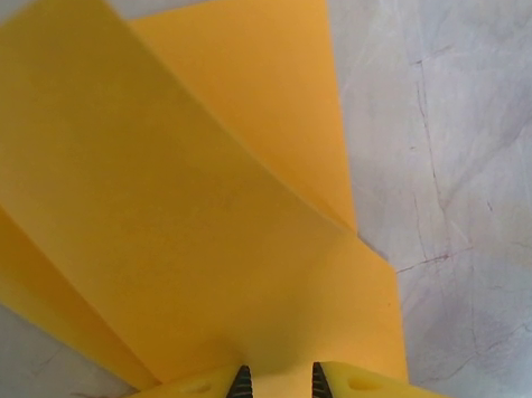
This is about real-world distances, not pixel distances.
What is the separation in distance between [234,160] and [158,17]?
0.025 m

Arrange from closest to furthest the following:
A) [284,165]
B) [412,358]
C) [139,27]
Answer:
[139,27]
[284,165]
[412,358]

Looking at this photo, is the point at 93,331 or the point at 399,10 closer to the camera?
the point at 93,331

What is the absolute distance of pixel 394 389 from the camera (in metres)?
0.073

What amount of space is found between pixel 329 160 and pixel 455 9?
4.8 centimetres

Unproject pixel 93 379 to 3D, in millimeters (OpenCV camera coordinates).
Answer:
(-29, 30, 72)

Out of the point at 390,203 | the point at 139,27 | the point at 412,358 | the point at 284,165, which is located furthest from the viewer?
the point at 412,358

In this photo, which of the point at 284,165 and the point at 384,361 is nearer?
the point at 284,165

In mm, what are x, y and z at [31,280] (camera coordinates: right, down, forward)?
(-33, 12, 62)

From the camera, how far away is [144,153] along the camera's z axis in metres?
0.066

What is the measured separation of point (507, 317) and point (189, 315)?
0.464 ft

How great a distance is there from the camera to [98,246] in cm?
6.6

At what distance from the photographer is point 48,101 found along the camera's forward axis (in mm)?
58

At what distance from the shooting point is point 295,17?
0.076m

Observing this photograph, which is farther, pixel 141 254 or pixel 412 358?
pixel 412 358

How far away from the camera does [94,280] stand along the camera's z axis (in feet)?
0.221

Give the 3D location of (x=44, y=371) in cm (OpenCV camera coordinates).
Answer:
(-3.4, 2.7, 6.7)

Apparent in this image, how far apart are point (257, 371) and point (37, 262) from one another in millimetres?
50

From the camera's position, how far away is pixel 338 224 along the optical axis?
0.307ft

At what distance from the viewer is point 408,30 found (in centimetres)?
9.3

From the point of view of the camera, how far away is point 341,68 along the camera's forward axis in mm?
85

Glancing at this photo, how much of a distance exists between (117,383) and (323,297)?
46mm

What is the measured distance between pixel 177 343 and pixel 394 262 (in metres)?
0.060
